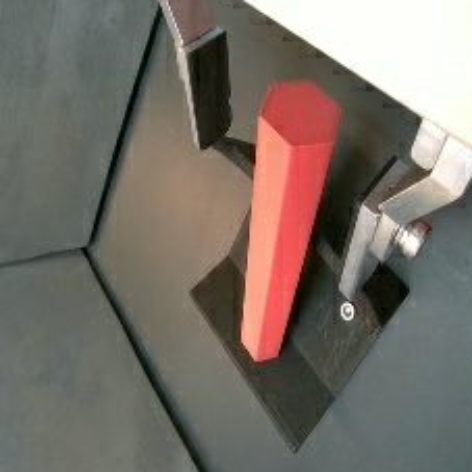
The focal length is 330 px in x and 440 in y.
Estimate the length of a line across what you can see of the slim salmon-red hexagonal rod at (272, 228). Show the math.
Real size ≈ 14.7 cm
Opposite edges: (243, 344), (309, 82)
Size in the image = √((309 − 243)² + (344 − 82)²) = 270 px
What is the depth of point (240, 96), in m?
0.26
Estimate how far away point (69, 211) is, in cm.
37.5
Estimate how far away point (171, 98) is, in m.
0.31
